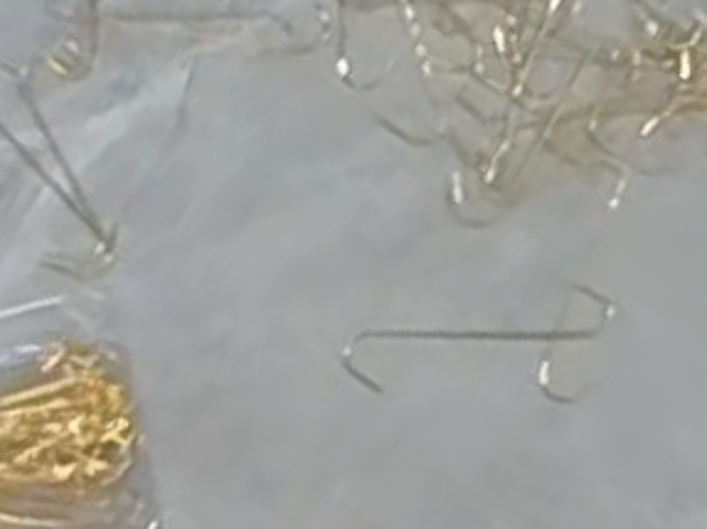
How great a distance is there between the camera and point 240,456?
1.160 ft

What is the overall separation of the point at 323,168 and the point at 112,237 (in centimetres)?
5.3

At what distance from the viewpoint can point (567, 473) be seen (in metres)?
0.341

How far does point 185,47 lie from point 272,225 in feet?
0.187

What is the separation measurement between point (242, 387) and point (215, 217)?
4.4cm

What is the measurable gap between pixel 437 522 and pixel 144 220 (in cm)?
10.5

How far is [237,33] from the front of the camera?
1.315ft

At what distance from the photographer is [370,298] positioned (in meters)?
0.366

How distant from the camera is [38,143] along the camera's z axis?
0.395m

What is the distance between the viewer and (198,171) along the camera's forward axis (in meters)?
0.385

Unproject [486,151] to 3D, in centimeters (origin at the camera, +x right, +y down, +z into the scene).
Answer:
(3.3, -2.8, 37.7)

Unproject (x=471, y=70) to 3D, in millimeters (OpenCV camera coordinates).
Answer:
(30, -50, 388)

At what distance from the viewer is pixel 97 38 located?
406mm

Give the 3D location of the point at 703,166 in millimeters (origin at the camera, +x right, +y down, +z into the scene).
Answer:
(86, -24, 367)

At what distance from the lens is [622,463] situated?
34.0 centimetres

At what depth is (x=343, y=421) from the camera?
354mm

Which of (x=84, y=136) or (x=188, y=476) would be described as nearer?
(x=188, y=476)

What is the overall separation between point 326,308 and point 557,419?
0.062 m

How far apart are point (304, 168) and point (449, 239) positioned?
1.63 inches
